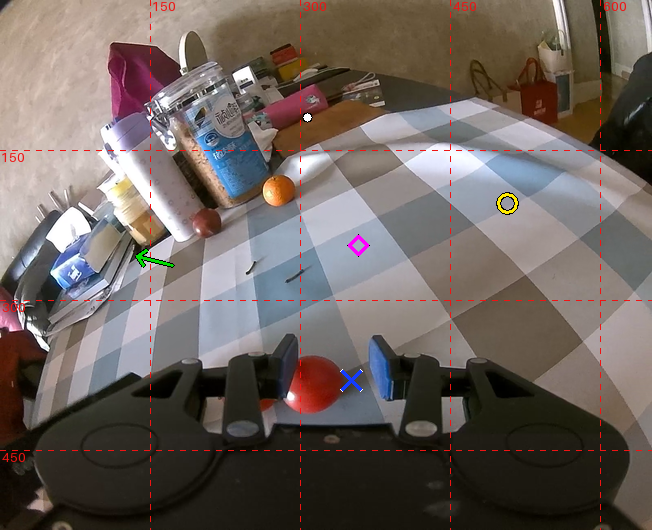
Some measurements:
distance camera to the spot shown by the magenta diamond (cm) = 26.1
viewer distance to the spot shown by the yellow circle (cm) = 23.1
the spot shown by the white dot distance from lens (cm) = 53.4
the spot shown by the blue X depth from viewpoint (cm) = 18.0
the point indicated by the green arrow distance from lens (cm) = 43.4
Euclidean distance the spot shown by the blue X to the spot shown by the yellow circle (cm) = 19.5
